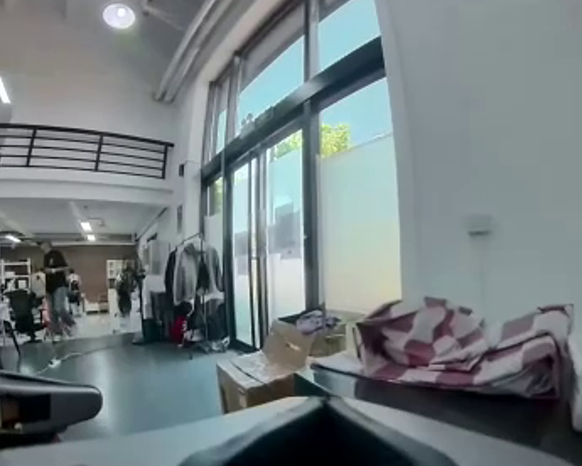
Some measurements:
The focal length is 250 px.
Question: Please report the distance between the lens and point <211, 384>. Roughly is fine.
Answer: Its depth is about 206 cm.

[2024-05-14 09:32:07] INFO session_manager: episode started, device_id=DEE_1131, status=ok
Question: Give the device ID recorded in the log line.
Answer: DEE_1131

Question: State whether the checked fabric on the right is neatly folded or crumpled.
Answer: The checked fabric is crumpled.

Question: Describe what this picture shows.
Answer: A bright, high-ceilinged workspace with tall windows, a clothes rack, a cardboard box, a checked cloth in the foreground and a person standing in the background.

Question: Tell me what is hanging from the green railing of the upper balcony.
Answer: The railing is black, not green.

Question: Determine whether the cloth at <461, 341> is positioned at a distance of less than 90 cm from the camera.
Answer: yep

